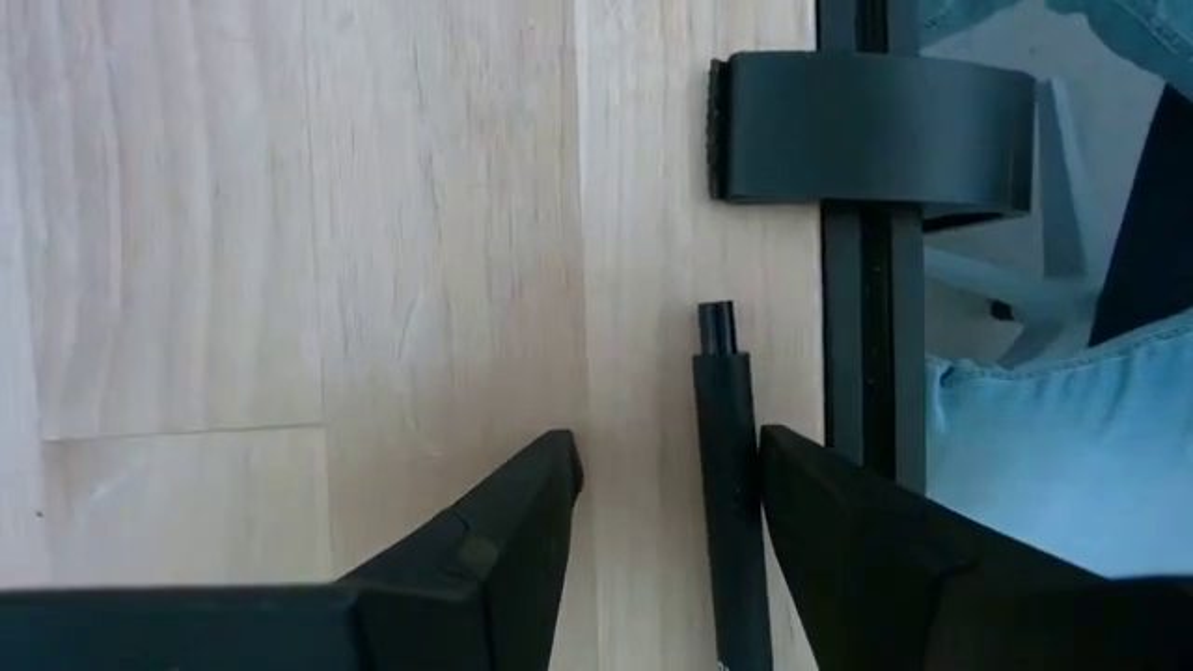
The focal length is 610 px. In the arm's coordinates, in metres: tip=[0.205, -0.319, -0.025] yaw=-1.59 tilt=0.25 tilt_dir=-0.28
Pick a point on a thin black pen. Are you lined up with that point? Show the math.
Thin black pen: pixel (727, 468)
Going straight down, the gripper lands at: (656, 446)
Offset right in the picture ≈ 0.008 m
Offset up in the picture ≈ 0.001 m
Picture right, in the arm's axes = (cos(yaw), sin(yaw)) = (cos(-1.59), sin(-1.59)) = (-0.019, -1.000)
Picture up, in the arm's axes = (-sin(yaw), cos(yaw)) = (1.000, -0.019)
Move = offset right · picture right + offset up · picture up = 0.008 · (-0.019, -1.000) + 0.001 · (1.000, -0.019) = (0.001, -0.008) m
Goal = tip + move = (0.205, -0.319) + (0.001, -0.008) = (0.206, -0.327) m
Distance to move = √(0.001² + (-0.008)²) = 0.008 m
Lined up (within 0.02 m)? 0.008 < 0.02, so yes
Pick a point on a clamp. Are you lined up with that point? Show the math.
Clamp: pixel (867, 120)
Going straight down, the gripper lands at: (656, 446)
Offset right in the picture ≈ 0.026 m
Offset up in the picture ≈ 0.053 m
Picture right, in the arm's axes = (cos(yaw), sin(yaw)) = (cos(-1.59), sin(-1.59)) = (-0.019, -1.000)
Picture up, in the arm's axes = (-sin(yaw), cos(yaw)) = (1.000, -0.019)
Move = offset right · picture right + offset up · picture up = 0.026 · (-0.019, -1.000) + 0.053 · (1.000, -0.019) = (0.053, -0.027) m
Goal = tip + move = (0.205, -0.319) + (0.053, -0.027) = (0.258, -0.346) m
Distance to move = √(0.053² + (-0.027)²) = 0.059 m
Lined up (within 0.02 m)? 0.059 ≥ 0.02, so no
